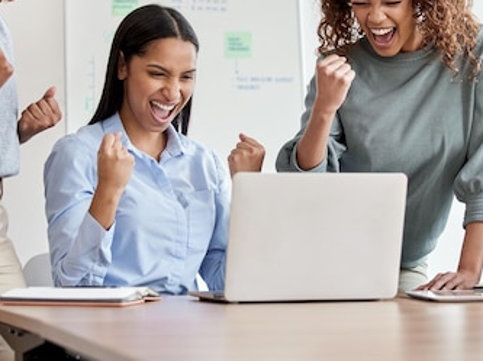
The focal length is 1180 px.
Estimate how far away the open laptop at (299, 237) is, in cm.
199.6
